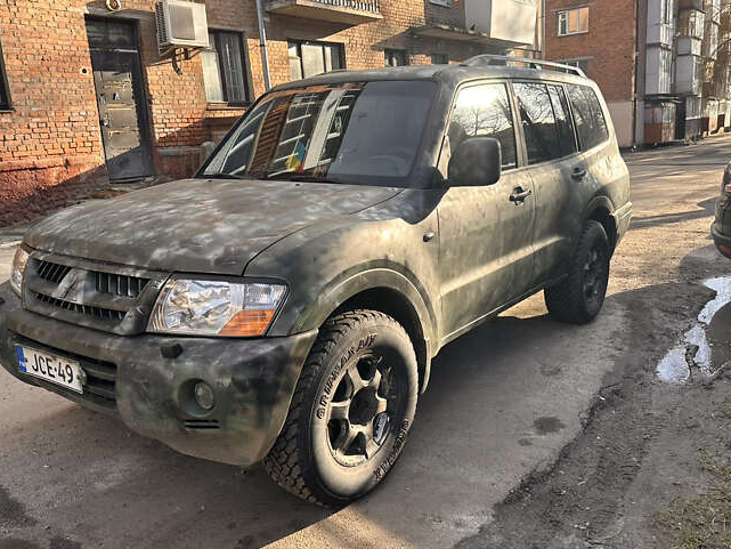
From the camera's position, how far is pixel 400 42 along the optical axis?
58.5ft

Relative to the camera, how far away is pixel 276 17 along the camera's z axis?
14234 millimetres

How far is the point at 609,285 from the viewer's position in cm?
611

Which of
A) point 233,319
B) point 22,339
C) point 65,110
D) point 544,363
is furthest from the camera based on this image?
point 65,110

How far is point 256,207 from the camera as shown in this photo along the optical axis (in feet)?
9.23

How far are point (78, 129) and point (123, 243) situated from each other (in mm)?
9594

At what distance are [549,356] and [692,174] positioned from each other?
48.9ft

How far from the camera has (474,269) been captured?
3.40 m

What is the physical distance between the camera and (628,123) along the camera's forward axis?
32.5m

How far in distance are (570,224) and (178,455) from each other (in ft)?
9.95

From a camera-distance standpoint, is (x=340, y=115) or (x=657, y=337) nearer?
(x=340, y=115)

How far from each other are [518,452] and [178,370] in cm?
181

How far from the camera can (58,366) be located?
2531mm

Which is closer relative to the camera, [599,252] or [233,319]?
[233,319]

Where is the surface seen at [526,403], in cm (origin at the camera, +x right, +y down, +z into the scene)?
(96, 77, 367)

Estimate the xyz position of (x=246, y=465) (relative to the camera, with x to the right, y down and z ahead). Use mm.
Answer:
(-443, 711, 2305)

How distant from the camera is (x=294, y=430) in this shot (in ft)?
7.79

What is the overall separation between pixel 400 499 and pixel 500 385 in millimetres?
1401

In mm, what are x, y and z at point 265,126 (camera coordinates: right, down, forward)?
(-626, -925, 3835)

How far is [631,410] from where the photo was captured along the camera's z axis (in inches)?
139

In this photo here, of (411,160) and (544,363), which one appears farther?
(544,363)

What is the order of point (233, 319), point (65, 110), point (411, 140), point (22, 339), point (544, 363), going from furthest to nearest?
point (65, 110) → point (544, 363) → point (411, 140) → point (22, 339) → point (233, 319)

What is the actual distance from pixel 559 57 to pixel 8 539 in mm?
35955
